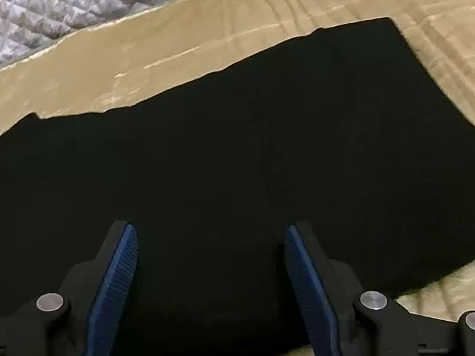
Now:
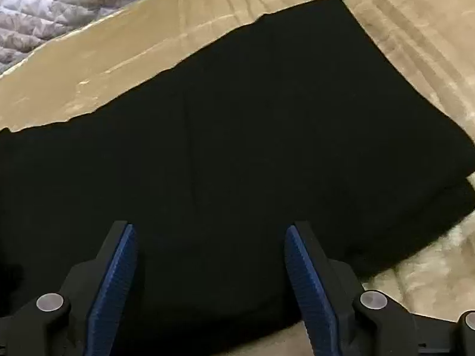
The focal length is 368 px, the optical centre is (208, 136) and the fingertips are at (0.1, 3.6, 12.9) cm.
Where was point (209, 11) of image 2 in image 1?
[255, 18]
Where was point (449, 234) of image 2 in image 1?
out of view
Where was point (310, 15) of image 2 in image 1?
[365, 34]
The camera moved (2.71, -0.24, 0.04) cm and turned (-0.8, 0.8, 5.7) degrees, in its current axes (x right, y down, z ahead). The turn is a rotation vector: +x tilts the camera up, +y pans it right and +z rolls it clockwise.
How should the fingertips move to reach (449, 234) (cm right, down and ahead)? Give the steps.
In image 1: out of view, so can't triangulate
Estimated depth ≈ 11.5 cm
Right of the camera ≈ 9.2 cm
Down from the camera ≈ 3.7 cm
From the fingertips = (right, down, depth) − fingertips = (9.2, 3.7, 11.5) − (0.1, 3.6, 12.9) = (9.1, 0.1, -1.4) cm
Is that point where the fingertips would close? no
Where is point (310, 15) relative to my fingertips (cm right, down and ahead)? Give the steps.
In image 1: (365, 34)
Lens distortion: too large to triangulate
Estimated depth ≈ 20.9 cm
Right of the camera ≈ 6.2 cm
Down from the camera ≈ -7.4 cm
From the fingertips = (right, down, depth) − fingertips = (6.2, -7.4, 20.9) − (0.1, 3.6, 12.9) = (6.1, -11.0, 8.0) cm
Is that point where the fingertips would close? no
